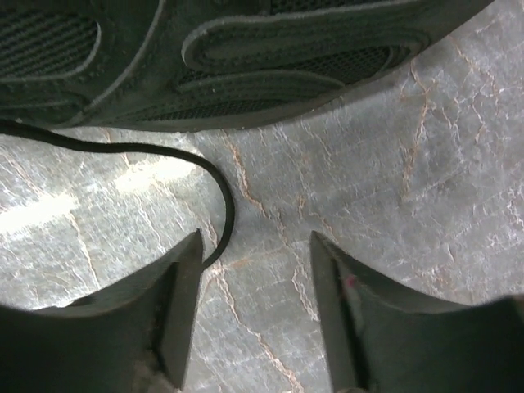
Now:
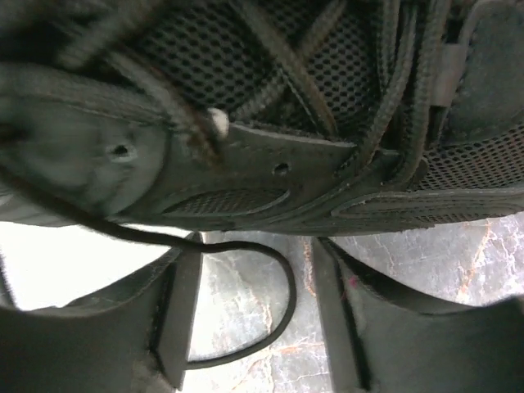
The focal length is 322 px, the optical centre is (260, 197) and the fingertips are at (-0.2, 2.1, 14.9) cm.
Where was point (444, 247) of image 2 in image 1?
[382, 126]
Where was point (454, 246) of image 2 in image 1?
[392, 123]
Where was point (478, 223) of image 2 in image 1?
[414, 92]
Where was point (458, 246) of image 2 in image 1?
[395, 123]
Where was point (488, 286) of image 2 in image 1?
[434, 163]
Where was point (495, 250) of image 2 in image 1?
[436, 121]
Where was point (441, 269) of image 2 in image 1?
[382, 152]
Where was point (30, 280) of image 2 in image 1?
out of view
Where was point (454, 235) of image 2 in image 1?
[390, 111]
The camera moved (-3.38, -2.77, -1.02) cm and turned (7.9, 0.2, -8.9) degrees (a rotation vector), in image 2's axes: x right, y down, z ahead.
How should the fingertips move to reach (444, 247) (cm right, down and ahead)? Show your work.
Match in image 1: (382, 126)
Lens distortion: small
Without the rotation = (382, 126) rotated by (-7.9, -0.2, 8.9) degrees = (385, 190)
Disparity in x = 385 - 444 = -59 px
Pixels from centre = 385 - 260 = 125 px
Depth = (focal length * move right - pixels from centre * move ahead) / disparity = (322 * (-3.38) - 125 * (-1.02)) / (-59) = (-1088.36 - (-127.5)) / (-59) = -960.86 / (-59) = 16.3 cm
Right of the camera: about 9.5 cm
Down from the camera: about 2.6 cm
Offset = (right, down, depth) - fingertips = (9.5, 2.6, 16.3) - (-0.2, 2.1, 14.9) = (9.7, 0.5, 1.4) cm
If I closed now, would that point be between the fingertips? no
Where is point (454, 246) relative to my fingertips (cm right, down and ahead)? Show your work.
Match in image 1: (392, 123)
Lens distortion: small
Without the rotation = (392, 123) rotated by (-7.9, -0.2, 8.9) degrees = (395, 189)
Disparity in x = 395 - 454 = -59 px
Pixels from centre = 395 - 260 = 135 px
Depth = (focal length * move right - pixels from centre * move ahead) / disparity = (322 * (-3.38) - 135 * (-1.02)) / (-59) = (-1088.36 - (-137.7)) / (-59) = -950.66 / (-59) = 16.1 cm
Right of the camera = (x - centre x) * depth / focal length = (454 - 260) * 16.1 / 322 = 9.7 cm
Down from the camera = (y - centre y) * depth / focal length = (246 - 197) * 16.1 / 322 = 2.5 cm
Offset = (right, down, depth) - fingertips = (9.7, 2.5, 16.1) - (-0.2, 2.1, 14.9) = (9.9, 0.4, 1.2) cm
If I closed now, would that point be between the fingertips? no
